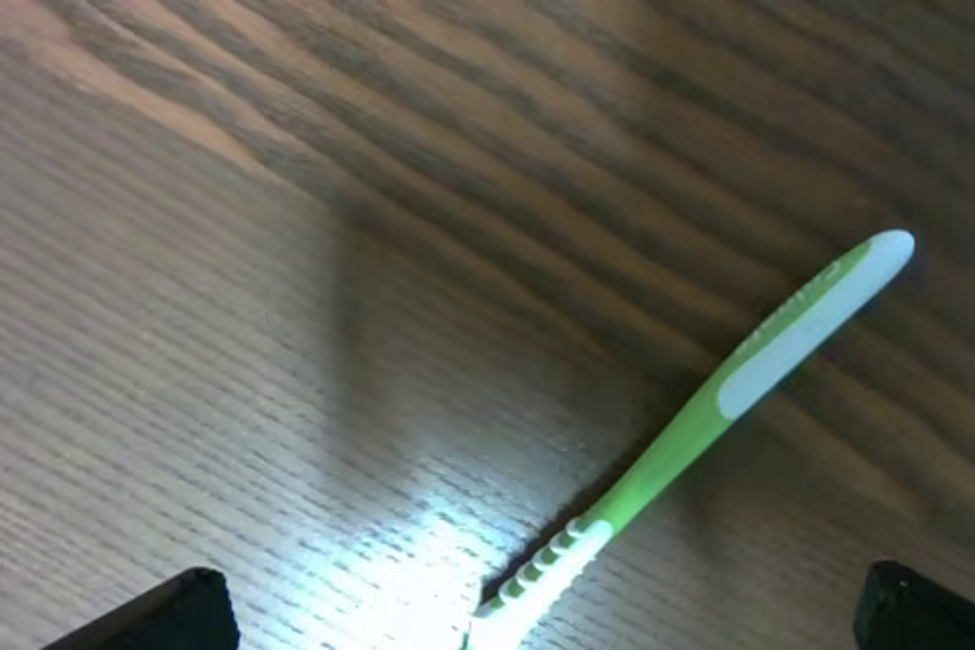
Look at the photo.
What is the lateral distance, with direction, from the gripper tips to the toothbrush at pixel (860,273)?
A: right: 64mm
B: left: 64mm
A
tell me up or down in the wrist image to point at the toothbrush
A: up
B: down
A
Range to the toothbrush?
A: 72mm
B: 41mm
C: 125mm
C
